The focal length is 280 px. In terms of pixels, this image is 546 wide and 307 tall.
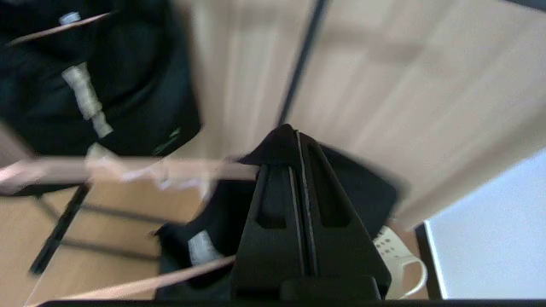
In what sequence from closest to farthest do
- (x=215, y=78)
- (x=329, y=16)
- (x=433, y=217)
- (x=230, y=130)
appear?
(x=329, y=16) → (x=215, y=78) → (x=230, y=130) → (x=433, y=217)

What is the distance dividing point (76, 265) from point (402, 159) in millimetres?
1370

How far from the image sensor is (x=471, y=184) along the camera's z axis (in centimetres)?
111.7

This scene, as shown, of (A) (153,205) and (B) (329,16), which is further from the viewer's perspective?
(A) (153,205)

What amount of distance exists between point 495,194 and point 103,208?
5.513ft

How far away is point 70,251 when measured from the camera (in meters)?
1.125

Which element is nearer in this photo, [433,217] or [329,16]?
[329,16]

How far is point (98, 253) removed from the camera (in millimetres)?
1142

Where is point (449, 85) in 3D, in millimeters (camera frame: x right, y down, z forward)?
(502, -198, 772)

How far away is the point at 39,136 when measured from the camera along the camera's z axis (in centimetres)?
49.3

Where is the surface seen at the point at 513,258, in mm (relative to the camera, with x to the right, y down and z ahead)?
(860, 368, 970)

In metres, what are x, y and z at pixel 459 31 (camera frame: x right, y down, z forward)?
(0.444, -0.295, 0.643)

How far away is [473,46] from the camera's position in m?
0.671

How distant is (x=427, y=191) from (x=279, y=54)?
0.952 metres

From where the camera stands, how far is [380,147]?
103.2cm

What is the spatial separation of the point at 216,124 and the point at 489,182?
3.705ft

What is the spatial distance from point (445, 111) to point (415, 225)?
0.811m

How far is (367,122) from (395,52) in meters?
0.271

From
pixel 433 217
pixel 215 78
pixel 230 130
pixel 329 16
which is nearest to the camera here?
pixel 329 16

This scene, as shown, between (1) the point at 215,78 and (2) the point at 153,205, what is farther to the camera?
(2) the point at 153,205

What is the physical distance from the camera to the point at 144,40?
52.2 cm

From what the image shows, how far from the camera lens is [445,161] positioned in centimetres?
105.6

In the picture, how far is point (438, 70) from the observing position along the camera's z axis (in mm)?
737
